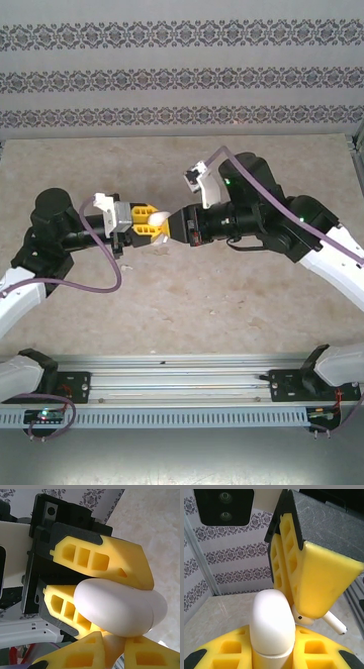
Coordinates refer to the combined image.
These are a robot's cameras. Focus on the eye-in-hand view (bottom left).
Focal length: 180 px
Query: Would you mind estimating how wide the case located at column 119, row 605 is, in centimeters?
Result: roughly 2.3cm
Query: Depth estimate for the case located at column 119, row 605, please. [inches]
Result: It's roughly 2.9in from the lens.
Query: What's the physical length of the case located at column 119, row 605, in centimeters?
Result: It comes to about 4.6cm.
